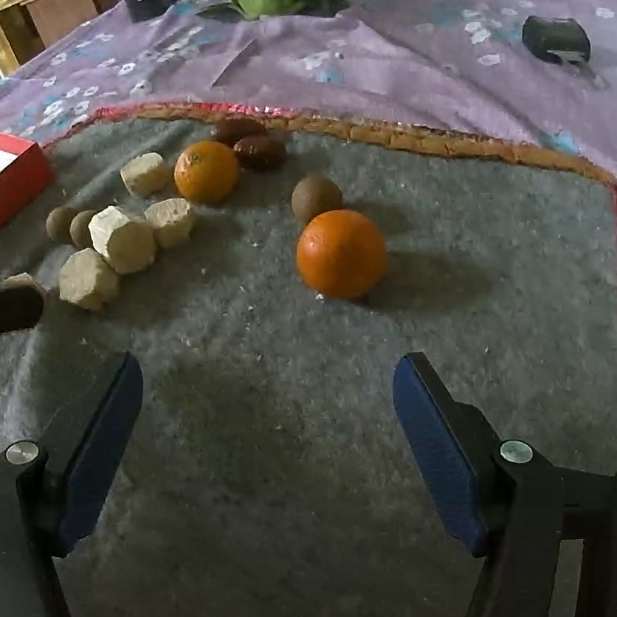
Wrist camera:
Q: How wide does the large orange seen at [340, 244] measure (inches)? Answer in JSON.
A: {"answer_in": 1.3}
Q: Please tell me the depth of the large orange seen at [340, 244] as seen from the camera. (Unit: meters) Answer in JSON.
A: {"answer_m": 0.162}
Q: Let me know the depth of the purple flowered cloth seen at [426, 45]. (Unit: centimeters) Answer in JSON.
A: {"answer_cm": 33.0}
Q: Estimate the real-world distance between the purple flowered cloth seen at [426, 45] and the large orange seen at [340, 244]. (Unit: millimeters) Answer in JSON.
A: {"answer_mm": 257}
